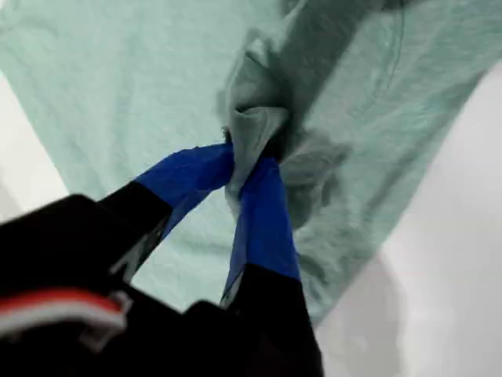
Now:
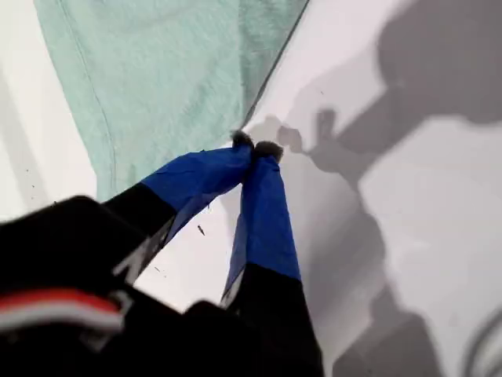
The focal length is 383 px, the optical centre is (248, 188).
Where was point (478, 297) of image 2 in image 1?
out of view
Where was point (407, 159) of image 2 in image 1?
[412, 339]
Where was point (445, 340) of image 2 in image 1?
out of view
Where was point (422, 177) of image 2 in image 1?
[421, 350]
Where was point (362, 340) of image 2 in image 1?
out of view
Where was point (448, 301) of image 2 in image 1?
out of view
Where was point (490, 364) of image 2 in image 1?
out of view
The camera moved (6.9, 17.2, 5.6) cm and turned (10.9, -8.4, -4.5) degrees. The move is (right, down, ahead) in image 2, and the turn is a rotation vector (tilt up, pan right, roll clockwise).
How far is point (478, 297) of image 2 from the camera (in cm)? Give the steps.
Match in image 1: out of view, so can't triangulate
Estimated depth ≈ 16.0 cm
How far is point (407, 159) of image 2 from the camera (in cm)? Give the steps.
Match in image 1: (412, 339)
Lens distortion: small
Corrected for the turn = (412, 339) rotated by (-10.9, 8.4, 4.5) degrees = (489, 467)
Parallax in y = 467 - 159 = 308 px
Pixels from centre = 467 - 188 = 279 px
Depth = (focal length * move down - pixels from centre * move ahead) / parallax = (383 * 17.2 - 279 * 5.6) / 308 = (6587.6 - 1562.4) / 308 = 5025.2 / 308 = 16.3 cm
